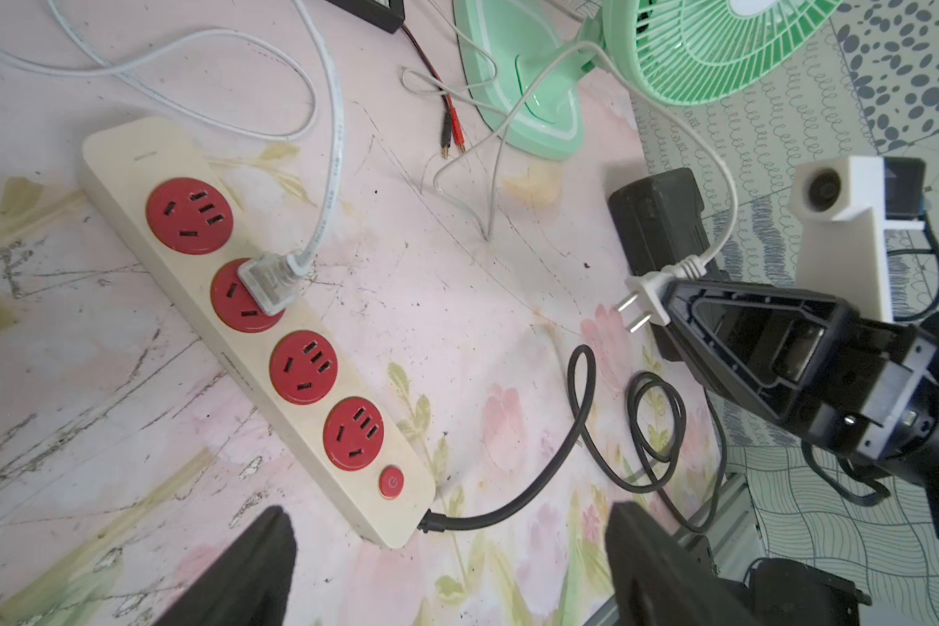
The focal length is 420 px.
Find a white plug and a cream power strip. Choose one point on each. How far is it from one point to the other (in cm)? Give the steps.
White plug: at (264, 283), depth ≈ 20.2 cm
Cream power strip: at (124, 149), depth ≈ 19.4 cm
Gap in the image plane ≈ 8.6 cm
Depth gap = 20.2 − 19.4 = 0.8 cm
Distance = √(gap in the image plane² + depth gap²) = √(8.6² + 0.8²) = 8.6 cm
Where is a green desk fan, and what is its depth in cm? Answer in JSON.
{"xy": [732, 8], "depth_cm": 31.9}
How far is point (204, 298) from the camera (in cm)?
20.2
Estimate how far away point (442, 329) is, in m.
0.33
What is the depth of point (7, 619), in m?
0.16
